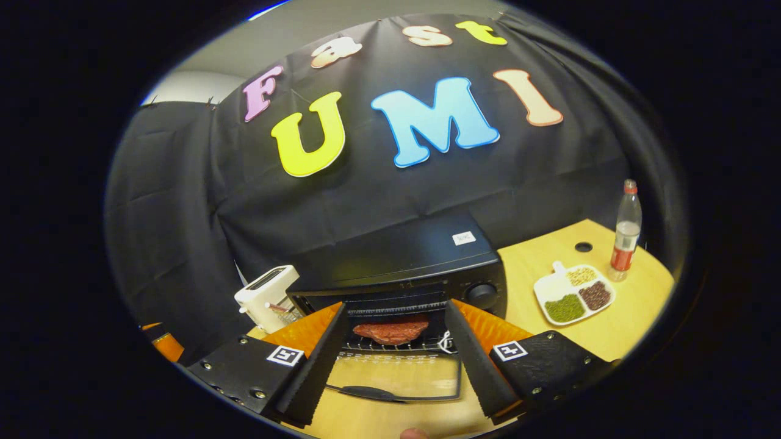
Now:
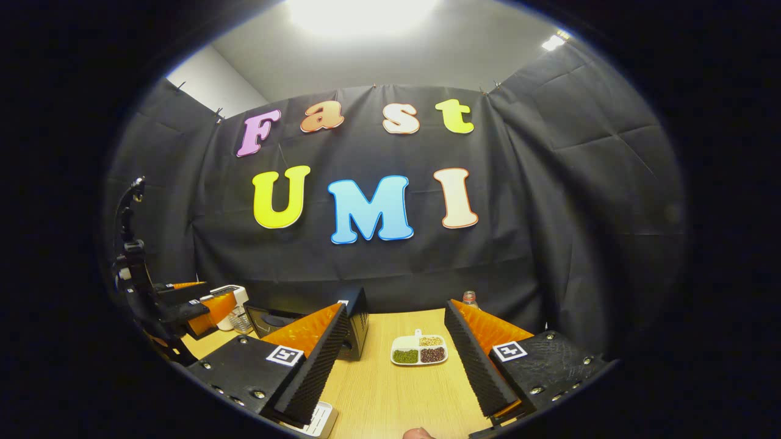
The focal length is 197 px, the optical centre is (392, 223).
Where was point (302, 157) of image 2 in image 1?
[326, 89]
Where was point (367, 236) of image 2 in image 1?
[443, 148]
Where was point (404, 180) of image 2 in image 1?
[464, 81]
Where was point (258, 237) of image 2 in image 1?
[296, 194]
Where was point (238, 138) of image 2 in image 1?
[242, 106]
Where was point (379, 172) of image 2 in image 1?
[430, 78]
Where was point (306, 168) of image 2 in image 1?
[336, 94]
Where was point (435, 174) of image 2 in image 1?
[495, 75]
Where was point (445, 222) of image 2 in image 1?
[530, 119]
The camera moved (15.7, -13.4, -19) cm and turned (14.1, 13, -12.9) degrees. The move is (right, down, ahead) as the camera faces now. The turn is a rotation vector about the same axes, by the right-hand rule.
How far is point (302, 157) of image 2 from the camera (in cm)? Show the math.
Match in image 1: (326, 89)
Lens distortion: too large to triangulate
Estimated depth ≈ 79.1 cm
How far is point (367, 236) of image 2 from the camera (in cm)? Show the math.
Match in image 1: (443, 148)
Lens distortion: too large to triangulate
Estimated depth ≈ 75.2 cm
